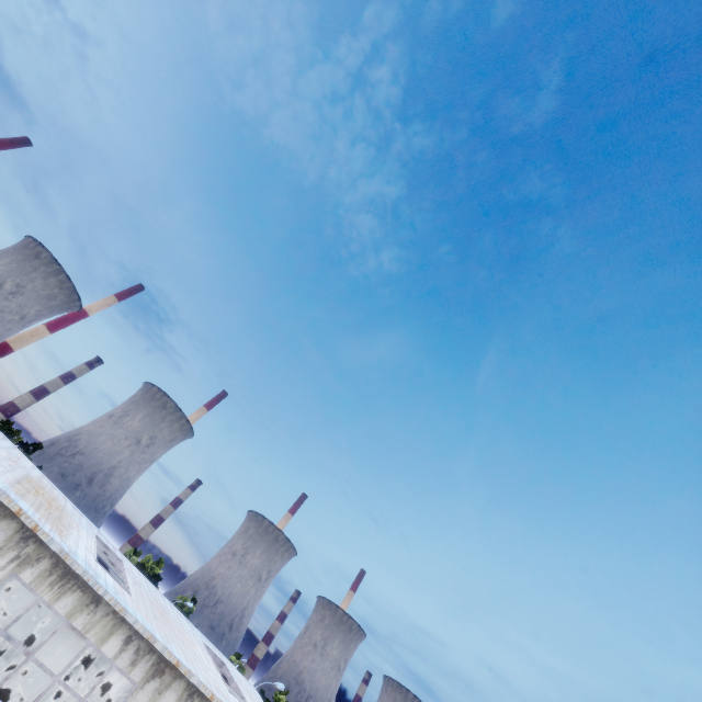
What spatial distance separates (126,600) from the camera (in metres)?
12.5

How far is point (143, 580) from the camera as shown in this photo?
1769 centimetres

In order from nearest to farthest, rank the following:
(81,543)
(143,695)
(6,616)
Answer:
(143,695) → (81,543) → (6,616)

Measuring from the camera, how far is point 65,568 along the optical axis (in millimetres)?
11250

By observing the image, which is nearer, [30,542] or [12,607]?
[30,542]

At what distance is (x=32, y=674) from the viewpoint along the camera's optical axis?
821 inches

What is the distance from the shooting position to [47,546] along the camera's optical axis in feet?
36.4

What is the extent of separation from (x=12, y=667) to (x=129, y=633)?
56.9 ft

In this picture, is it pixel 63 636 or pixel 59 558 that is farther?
pixel 63 636

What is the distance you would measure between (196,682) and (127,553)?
192 ft

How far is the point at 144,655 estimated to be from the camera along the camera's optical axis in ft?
39.3

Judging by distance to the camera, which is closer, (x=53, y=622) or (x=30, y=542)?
(x=30, y=542)

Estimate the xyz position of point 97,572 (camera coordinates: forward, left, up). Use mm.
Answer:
(12148, 8789, -7650)

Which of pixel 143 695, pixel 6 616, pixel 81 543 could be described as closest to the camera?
pixel 143 695

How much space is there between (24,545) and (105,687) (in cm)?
2067

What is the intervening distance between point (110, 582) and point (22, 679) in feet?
57.0

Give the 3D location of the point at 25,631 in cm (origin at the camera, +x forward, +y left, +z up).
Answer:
(2109, 1954, -1684)

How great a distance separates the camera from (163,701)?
12039 mm

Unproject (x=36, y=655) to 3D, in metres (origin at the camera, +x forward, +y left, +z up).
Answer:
(21.16, 18.94, -18.35)

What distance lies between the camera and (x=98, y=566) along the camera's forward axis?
1280cm

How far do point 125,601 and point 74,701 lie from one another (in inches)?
726

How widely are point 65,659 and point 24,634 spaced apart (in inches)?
117

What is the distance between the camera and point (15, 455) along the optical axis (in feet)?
50.7
